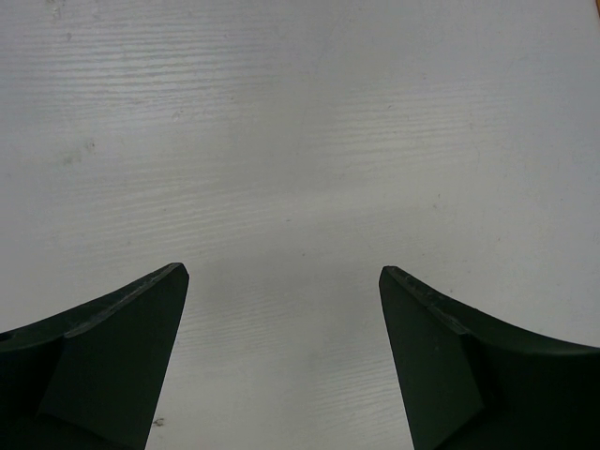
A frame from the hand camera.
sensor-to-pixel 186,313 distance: 243 mm.
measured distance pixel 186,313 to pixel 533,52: 300 mm.
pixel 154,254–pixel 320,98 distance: 145 mm.
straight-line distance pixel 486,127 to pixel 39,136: 287 mm.
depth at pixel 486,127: 257 mm.
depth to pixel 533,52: 253 mm.
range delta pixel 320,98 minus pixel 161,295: 109 mm.
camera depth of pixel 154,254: 233 mm.
